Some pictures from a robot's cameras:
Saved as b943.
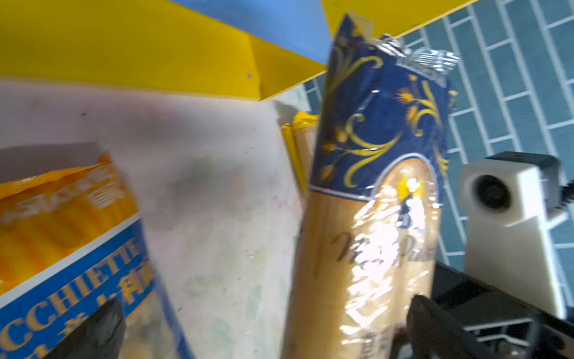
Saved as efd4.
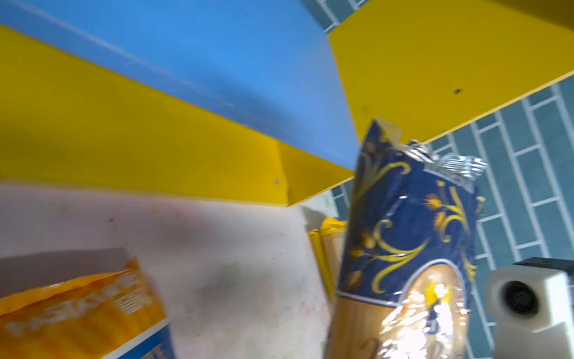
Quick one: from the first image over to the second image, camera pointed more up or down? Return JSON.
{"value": "up"}
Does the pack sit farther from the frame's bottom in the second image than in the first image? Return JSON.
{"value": "no"}
